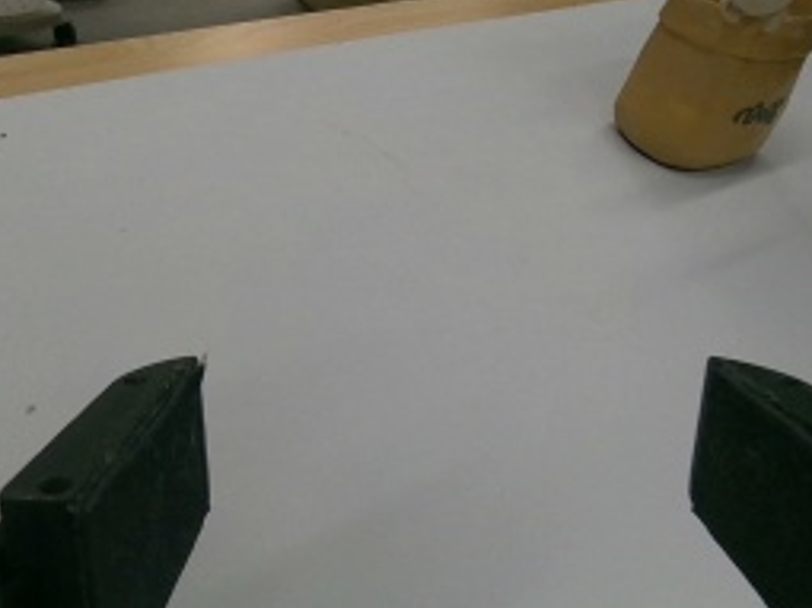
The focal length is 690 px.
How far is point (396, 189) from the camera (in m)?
0.324
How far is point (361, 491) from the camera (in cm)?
21.1
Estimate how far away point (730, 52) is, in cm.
31.6
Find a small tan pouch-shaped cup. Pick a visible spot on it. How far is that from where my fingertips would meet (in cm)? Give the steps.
Where the fingertips would meet: pixel (435, 405), depth ≈ 11.4 cm
Small tan pouch-shaped cup: pixel (711, 81), depth ≈ 32.6 cm
Forward = object depth − fingertip depth = 32.6 − 11.4 = 21.2 cm
Right of the fingertips ≈ 14.9 cm
Down from the fingertips ≈ -14.0 cm
Distance = √(forward² + right² + down²) = √(21.2² + 14.9² + (-14.0)²) = 29.5 cm
